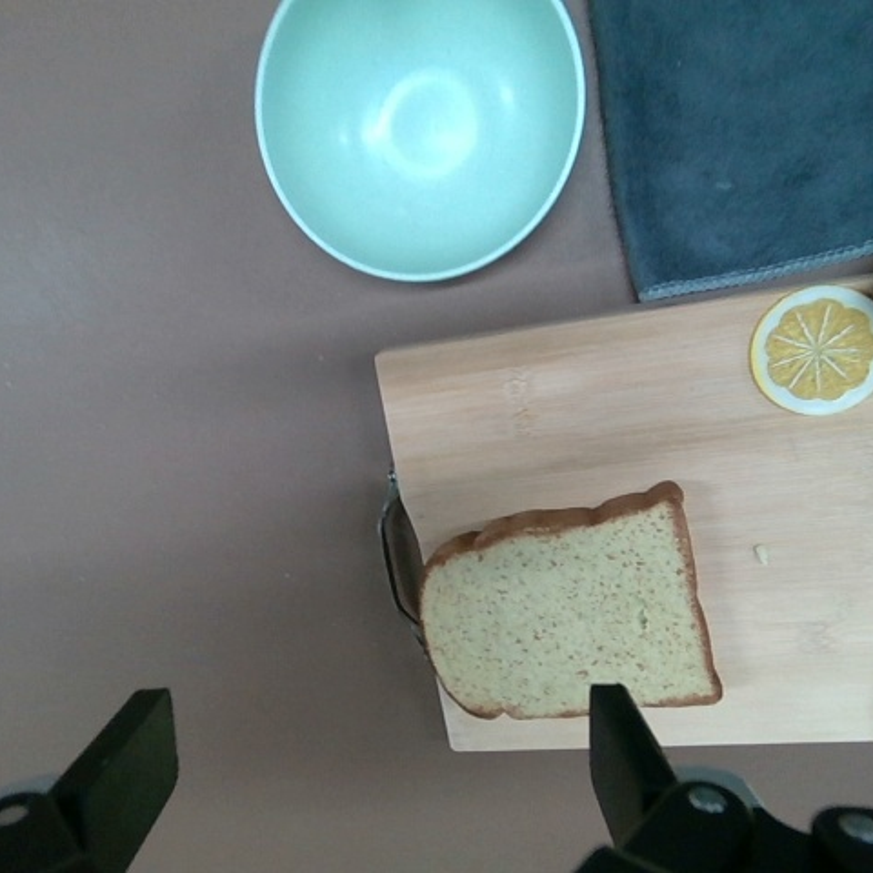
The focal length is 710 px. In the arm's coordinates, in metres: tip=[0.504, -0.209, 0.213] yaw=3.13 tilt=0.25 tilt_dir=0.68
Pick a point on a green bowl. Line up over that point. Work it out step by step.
Green bowl: pixel (421, 128)
Where the gripper would land: (481, 449)
Error right in the image ≈ -0.029 m
Error up in the image ≈ 0.151 m
Image right, in the arm's axes = (cos(yaw), sin(yaw)) = (cos(3.13), sin(3.13)) = (-1.000, 0.012)
Image up, in the arm's axes = (-sin(yaw), cos(yaw)) = (-0.012, -1.000)
Move = error right × image right + error up × image up = -0.029 × (-1.000, 0.012) + 0.151 × (-0.012, -1.000) = (0.027, -0.151) m
New position = tip + move = (0.504, -0.209) + (0.027, -0.151) = (0.531, -0.360) m
Length of the move = √(0.027² + (-0.151)²) = 0.153 m
Already lined up (within 0.02 m)? 0.153 ≥ 0.02, so no
